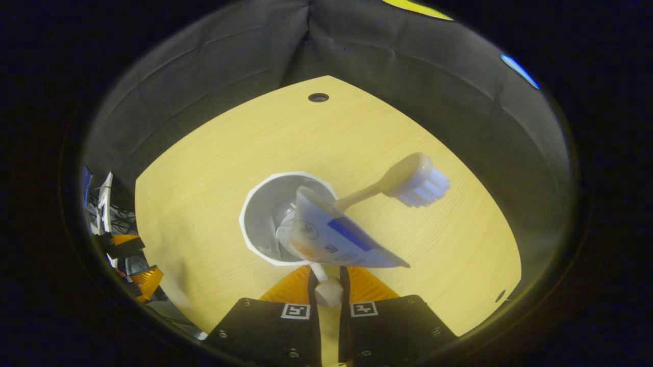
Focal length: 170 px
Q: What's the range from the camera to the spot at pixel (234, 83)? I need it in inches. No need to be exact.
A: 23 inches
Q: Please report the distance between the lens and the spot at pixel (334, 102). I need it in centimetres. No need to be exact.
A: 36 centimetres
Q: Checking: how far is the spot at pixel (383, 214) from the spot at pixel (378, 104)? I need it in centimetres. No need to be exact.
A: 33 centimetres
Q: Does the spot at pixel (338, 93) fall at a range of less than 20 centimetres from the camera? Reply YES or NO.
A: NO
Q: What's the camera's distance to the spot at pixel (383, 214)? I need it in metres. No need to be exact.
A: 0.23 metres
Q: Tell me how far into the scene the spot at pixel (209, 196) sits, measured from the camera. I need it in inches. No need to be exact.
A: 9 inches
